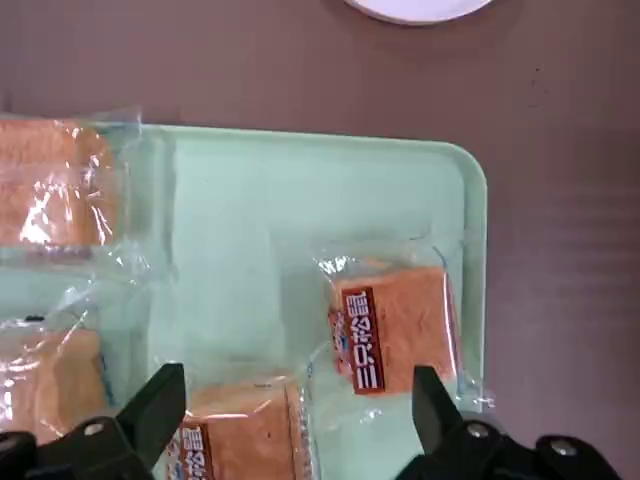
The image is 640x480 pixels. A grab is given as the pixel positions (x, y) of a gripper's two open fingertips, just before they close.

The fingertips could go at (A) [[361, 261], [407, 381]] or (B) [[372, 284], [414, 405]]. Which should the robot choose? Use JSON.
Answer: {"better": "A", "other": "finger_hits_object"}

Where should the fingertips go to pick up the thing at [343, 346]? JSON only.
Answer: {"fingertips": [[364, 259], [406, 384]]}

